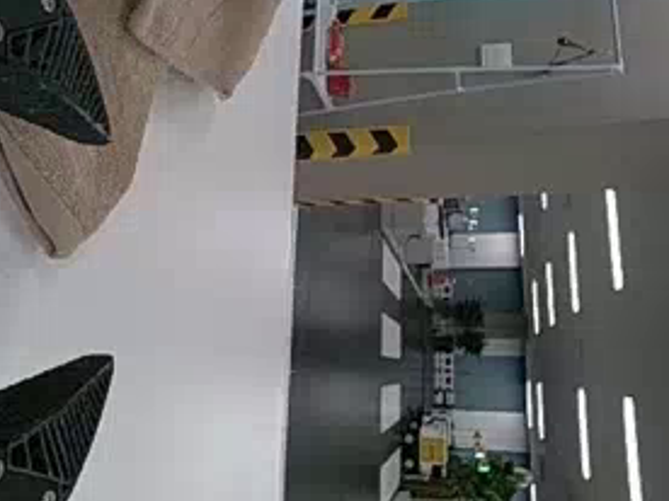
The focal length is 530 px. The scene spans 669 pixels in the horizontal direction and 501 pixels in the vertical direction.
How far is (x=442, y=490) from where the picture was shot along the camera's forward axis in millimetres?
8027

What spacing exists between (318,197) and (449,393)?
12.751m

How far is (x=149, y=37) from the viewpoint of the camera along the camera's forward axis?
1.094 feet

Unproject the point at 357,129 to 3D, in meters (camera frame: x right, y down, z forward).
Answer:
(0.097, -0.534, 2.322)

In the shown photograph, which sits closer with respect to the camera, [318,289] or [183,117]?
[183,117]

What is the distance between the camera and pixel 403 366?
28.571 ft

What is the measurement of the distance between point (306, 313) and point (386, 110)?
1631 mm

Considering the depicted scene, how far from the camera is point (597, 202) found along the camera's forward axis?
6862mm

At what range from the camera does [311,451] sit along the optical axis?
3581 mm

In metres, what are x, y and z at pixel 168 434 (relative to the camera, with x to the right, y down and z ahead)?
(-0.124, 0.138, 0.387)

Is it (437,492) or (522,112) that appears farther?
(437,492)

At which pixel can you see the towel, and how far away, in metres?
(107, 177), 0.307 metres

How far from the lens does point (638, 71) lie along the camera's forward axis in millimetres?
2081

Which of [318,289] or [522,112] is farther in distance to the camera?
[318,289]

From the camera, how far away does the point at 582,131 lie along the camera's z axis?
2.136 m

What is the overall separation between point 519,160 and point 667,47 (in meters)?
0.682

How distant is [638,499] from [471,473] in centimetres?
347.8

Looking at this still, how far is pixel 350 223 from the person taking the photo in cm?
501.7
